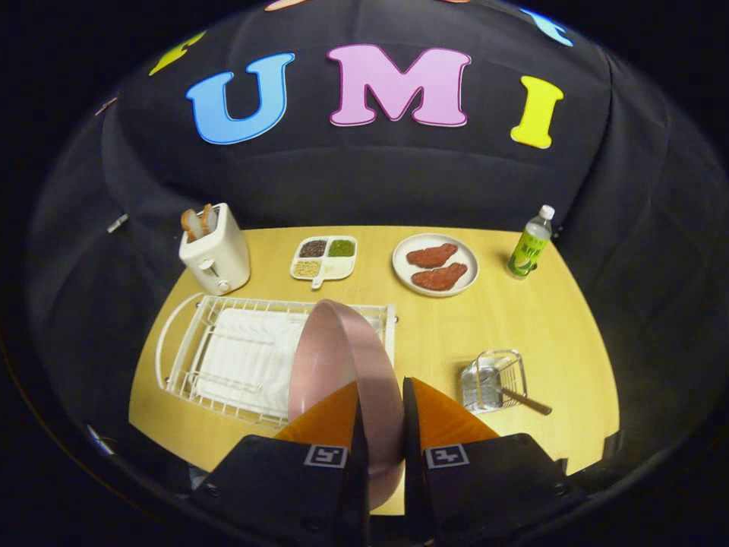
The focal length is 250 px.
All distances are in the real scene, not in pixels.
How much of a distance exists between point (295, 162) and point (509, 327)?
0.69 m

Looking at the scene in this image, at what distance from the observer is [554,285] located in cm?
49.8

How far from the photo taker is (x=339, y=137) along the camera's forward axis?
0.54 m

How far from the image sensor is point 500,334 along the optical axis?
1.392 feet

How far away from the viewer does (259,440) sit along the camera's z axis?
0.07 metres

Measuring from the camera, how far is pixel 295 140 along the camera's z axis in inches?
21.07

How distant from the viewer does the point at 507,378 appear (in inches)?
12.88

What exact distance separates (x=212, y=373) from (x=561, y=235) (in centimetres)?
129.6

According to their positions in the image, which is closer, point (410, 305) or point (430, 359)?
point (430, 359)

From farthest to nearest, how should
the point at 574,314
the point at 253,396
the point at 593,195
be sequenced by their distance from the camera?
the point at 593,195 → the point at 574,314 → the point at 253,396

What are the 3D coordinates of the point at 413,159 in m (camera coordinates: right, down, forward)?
(0.120, -0.346, 0.581)

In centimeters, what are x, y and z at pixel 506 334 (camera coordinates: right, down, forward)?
(28.0, 13.8, 42.2)

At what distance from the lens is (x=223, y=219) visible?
0.50 meters

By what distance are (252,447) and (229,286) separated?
548 millimetres

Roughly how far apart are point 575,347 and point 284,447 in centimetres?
58.3

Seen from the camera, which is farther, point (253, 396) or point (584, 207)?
point (584, 207)

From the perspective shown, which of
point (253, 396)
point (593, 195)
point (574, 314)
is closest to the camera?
point (253, 396)

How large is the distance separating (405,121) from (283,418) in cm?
75.5

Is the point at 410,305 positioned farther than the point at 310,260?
No

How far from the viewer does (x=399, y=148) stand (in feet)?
1.83

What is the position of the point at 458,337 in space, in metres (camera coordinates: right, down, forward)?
(0.175, 0.138, 0.429)

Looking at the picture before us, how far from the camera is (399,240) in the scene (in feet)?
2.10

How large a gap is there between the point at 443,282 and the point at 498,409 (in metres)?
0.31
